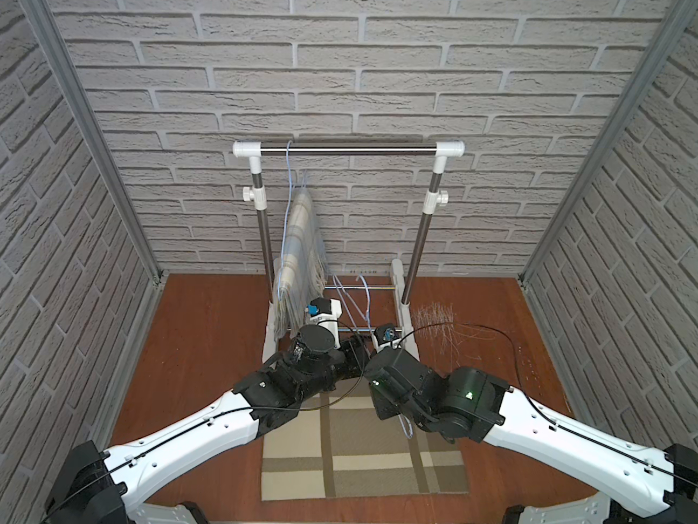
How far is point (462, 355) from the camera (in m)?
1.053
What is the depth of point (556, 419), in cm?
45.0
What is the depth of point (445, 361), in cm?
104.0
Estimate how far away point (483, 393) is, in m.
0.476
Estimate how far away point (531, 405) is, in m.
0.462
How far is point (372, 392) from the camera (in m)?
0.628
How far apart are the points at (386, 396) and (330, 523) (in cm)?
41.4
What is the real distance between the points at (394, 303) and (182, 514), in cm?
76.7
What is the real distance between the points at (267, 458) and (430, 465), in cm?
36.1
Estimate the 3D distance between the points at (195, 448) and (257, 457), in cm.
43.2
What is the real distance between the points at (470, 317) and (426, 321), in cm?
13.5
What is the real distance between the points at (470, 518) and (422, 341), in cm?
43.5
